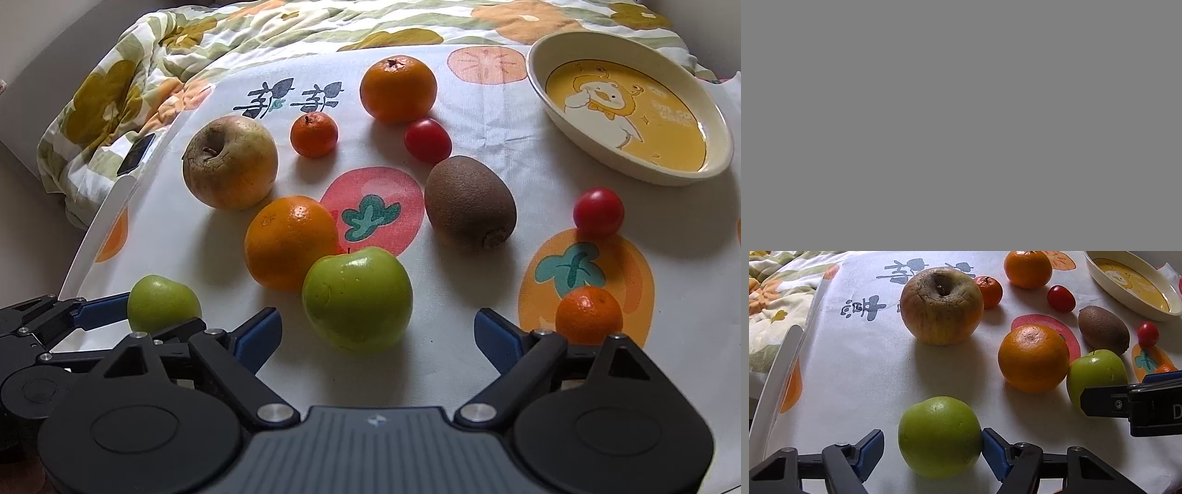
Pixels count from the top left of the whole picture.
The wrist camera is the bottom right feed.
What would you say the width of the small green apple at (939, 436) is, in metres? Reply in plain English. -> Edge to edge, the small green apple at (939, 436) spans 0.047 metres.
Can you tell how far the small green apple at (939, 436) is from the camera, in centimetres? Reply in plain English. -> The small green apple at (939, 436) has a depth from the camera of 12.6 centimetres.
